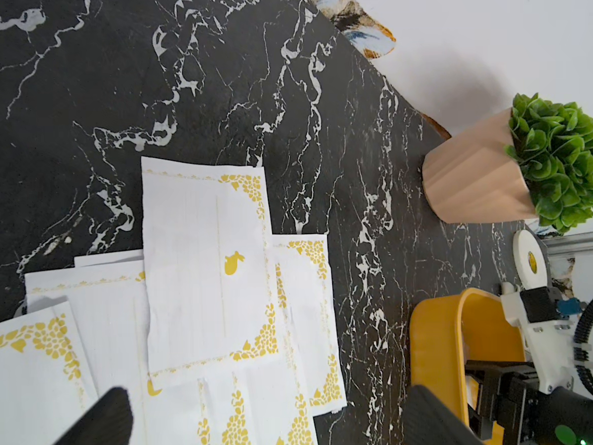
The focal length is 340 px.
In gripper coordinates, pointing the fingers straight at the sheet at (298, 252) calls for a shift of 2.6 centimetres right and 8.3 centimetres down.
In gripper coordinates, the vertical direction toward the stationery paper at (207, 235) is down.
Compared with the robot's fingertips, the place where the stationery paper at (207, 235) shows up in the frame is higher.
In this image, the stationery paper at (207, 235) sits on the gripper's left.
